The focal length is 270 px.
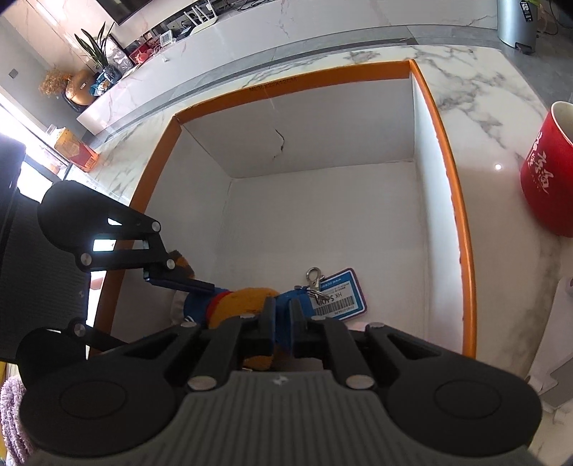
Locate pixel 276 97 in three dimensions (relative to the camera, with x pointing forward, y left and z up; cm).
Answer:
(19.3, 0.5, 11.5)

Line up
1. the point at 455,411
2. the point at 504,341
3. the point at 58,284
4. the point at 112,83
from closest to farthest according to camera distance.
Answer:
the point at 455,411, the point at 58,284, the point at 504,341, the point at 112,83

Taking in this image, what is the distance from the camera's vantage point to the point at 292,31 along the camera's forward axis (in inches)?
46.77

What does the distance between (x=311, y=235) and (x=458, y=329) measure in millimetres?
169

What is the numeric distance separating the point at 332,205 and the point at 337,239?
35mm

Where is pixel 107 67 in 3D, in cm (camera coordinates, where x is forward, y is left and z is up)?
(146.3, 140.5, 139.1)

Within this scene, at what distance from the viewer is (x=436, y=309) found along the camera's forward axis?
147mm

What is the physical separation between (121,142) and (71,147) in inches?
6.04

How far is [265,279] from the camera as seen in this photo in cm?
24.3

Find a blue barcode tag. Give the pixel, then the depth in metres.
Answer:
[338, 299], 0.204 metres

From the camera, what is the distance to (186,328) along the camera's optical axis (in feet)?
0.274

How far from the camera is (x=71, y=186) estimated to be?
12.8cm

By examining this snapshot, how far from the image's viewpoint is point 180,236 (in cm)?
23.4

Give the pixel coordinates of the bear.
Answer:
[247,299]

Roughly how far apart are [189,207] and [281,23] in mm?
1493

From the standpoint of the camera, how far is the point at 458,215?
0.307 feet

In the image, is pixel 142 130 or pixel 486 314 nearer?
pixel 486 314

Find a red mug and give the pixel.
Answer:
(548,175)

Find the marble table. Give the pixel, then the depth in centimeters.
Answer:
(476, 90), 24.0 centimeters

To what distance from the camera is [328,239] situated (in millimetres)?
236

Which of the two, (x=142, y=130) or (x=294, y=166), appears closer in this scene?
(x=294, y=166)
